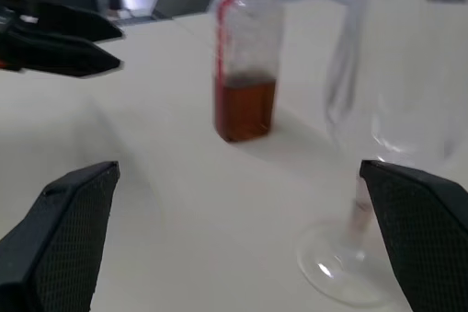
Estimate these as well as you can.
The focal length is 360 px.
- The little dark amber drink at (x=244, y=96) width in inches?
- around 2.4 inches
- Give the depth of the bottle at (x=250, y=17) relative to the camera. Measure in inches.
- around 12.4 inches
